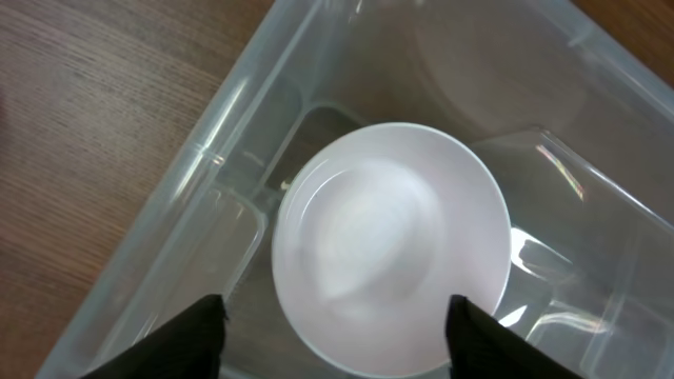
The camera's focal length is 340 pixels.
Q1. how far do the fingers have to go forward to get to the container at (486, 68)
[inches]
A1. The axial distance from the jaws to the container at (486, 68) is 2.6 in.

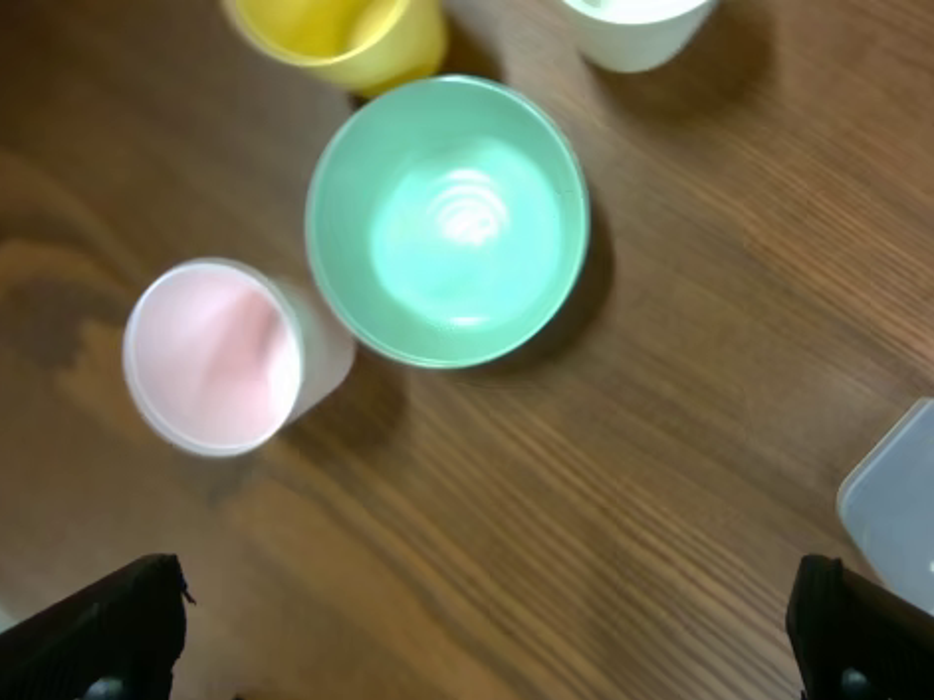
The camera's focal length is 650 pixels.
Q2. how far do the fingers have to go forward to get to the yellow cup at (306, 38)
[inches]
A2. The axial distance from the jaws to the yellow cup at (306, 38) is 9.7 in.

